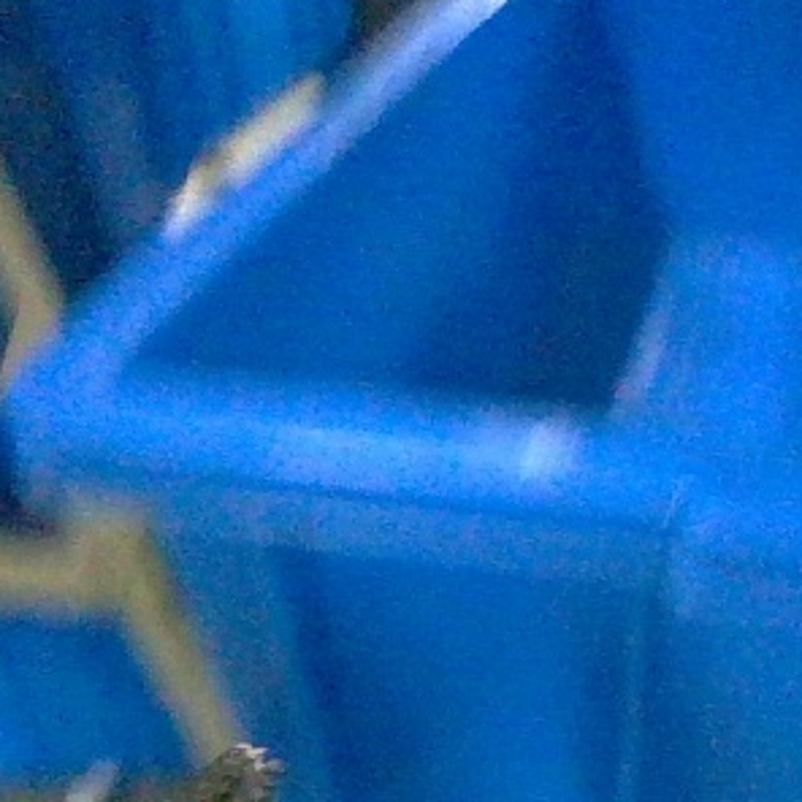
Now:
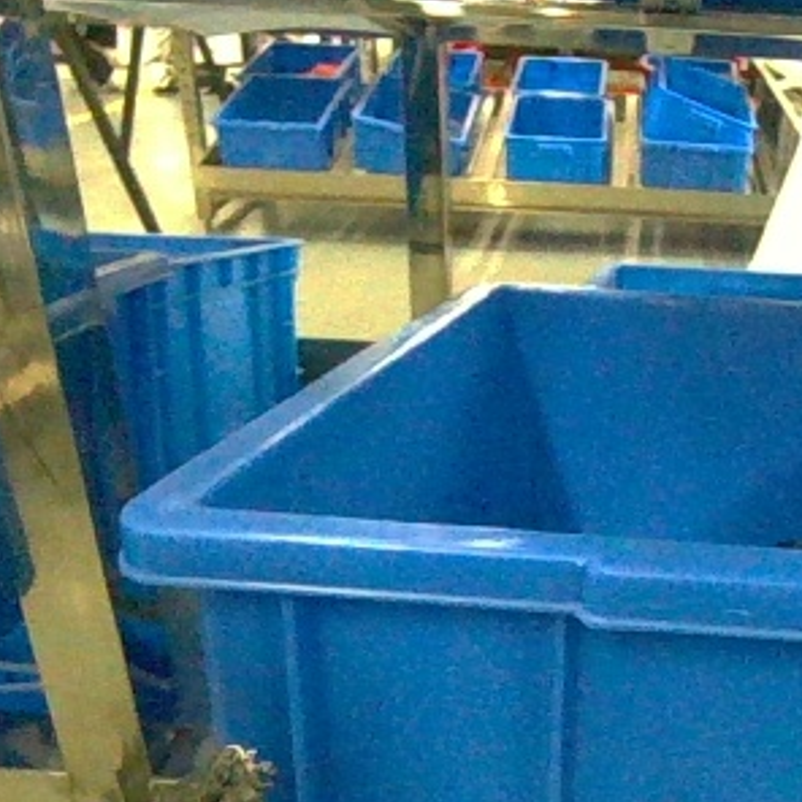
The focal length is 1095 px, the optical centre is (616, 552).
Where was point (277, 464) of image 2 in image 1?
[262, 262]
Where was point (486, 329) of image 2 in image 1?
out of view
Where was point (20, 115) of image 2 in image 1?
out of view
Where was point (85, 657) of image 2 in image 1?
hidden
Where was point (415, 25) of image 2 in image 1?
out of view
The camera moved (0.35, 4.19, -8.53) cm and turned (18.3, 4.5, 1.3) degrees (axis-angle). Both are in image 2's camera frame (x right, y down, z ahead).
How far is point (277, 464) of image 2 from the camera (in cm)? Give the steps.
Match in image 1: (262, 262)
Lens distortion: small
With the camera's turn undone = (262, 262) rotated by (-18.3, -4.5, -1.3) degrees = (174, 624)
Disparity in y = 624 - 464 = 160 px
Pixels from centre = 624 - 552 = 72 px
Depth = (focal length * move down - pixels from centre * move ahead) / disparity = (1095 * 4.19 - 72 * (-8.53)) / 160 = (4588.05 - (-614.16)) / 160 = 5202.21 / 160 = 32.5 cm
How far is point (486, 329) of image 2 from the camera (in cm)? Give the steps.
Match in image 1: out of view, so can't triangulate
Estimated depth: about 63.6 cm
